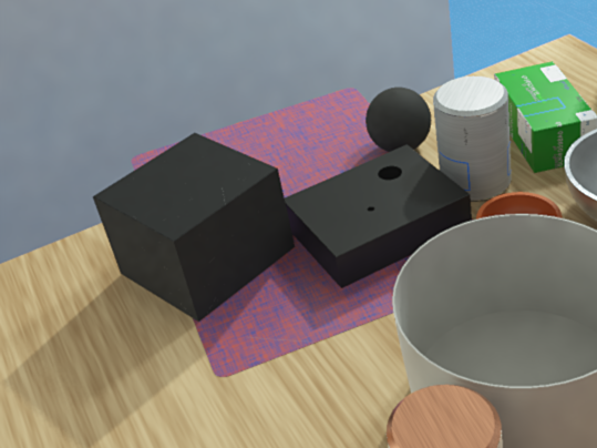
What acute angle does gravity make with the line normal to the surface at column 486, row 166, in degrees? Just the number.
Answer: 90
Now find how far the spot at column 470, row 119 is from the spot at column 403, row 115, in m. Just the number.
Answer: 0.119
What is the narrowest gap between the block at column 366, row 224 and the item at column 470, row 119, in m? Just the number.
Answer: 0.008
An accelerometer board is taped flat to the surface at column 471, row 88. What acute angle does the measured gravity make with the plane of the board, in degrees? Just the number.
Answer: 90
